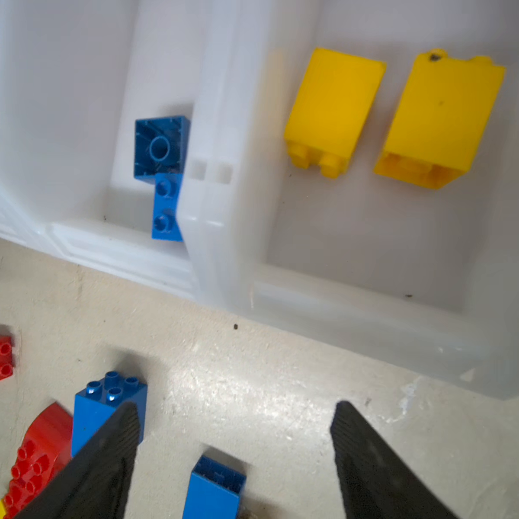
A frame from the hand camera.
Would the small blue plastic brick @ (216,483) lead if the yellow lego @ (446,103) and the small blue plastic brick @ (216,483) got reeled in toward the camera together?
no
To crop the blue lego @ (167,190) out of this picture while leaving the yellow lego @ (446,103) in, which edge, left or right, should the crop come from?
left
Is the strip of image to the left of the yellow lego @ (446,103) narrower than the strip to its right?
no
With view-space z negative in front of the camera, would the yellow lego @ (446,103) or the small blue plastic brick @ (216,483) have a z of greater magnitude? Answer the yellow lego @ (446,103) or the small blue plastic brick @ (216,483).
the small blue plastic brick
